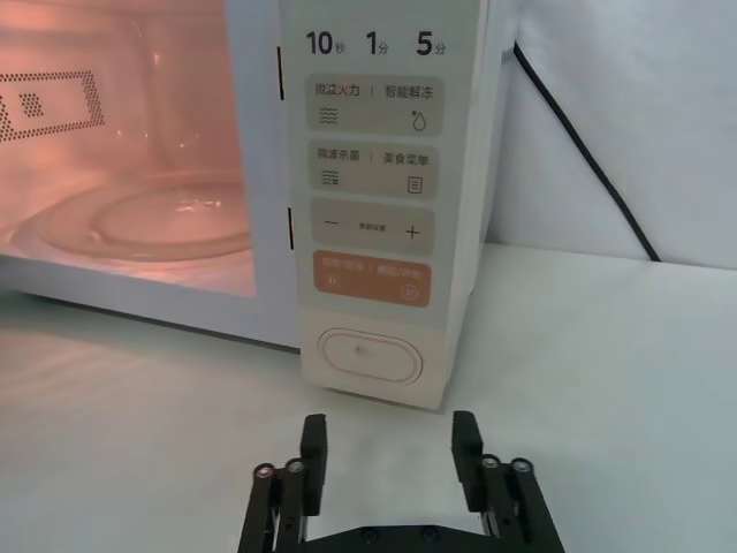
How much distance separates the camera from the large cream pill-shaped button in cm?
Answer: approx. 24 centimetres
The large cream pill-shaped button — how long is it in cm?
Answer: approx. 6 centimetres
